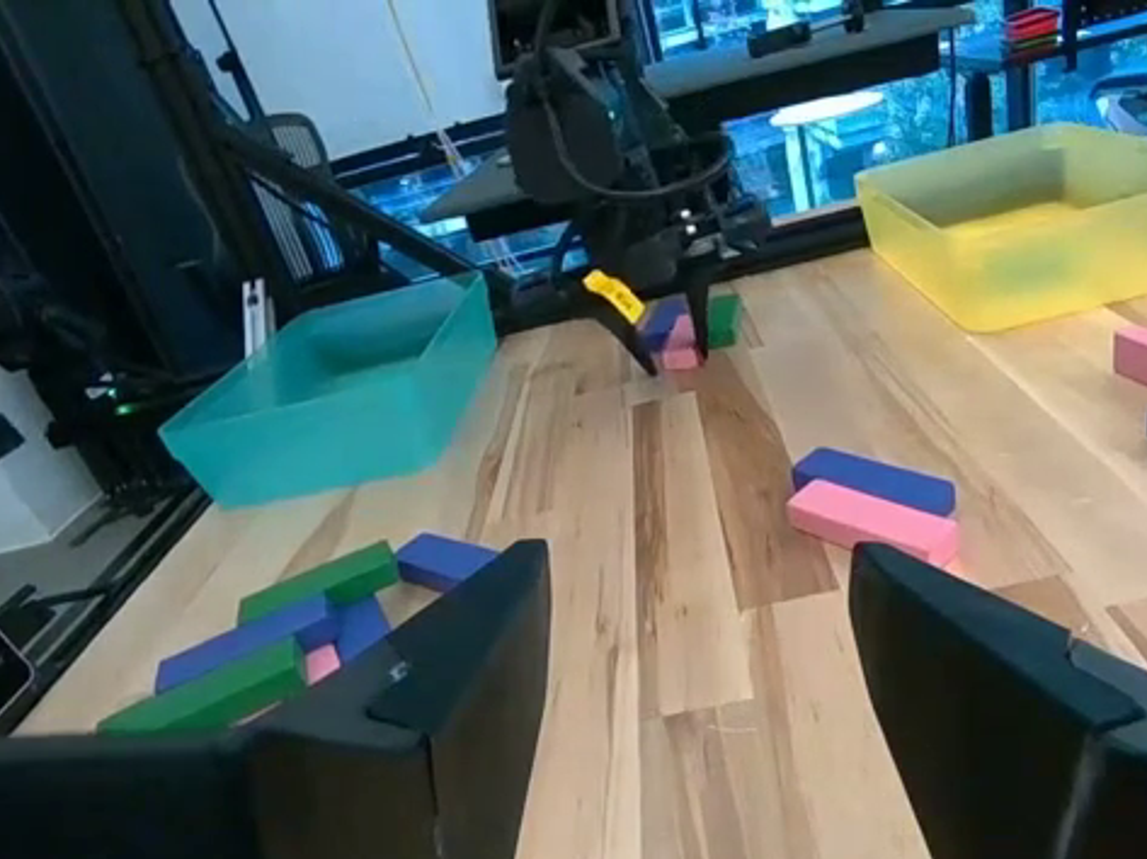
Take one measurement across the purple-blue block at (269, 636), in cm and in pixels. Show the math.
Actual size ≈ 7.8 cm
Edge pixels: (158, 674), (335, 615)
Size in pixels = sqrt((335 - 158)^2 + (674 - 615)^2) = 187 px
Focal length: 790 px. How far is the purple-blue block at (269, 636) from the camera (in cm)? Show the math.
Distance from the camera = focal length * actual size / size in pixels = 790 * 7.8 / 187 = 33.0 cm
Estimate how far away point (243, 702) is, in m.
0.320
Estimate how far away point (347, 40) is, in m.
3.295
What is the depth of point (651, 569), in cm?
37.5
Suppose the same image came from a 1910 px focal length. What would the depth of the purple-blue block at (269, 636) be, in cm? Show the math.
Distance from the camera = focal length * actual size / size in pixels = 1910 * 7.8 / 187 = 79.7 cm
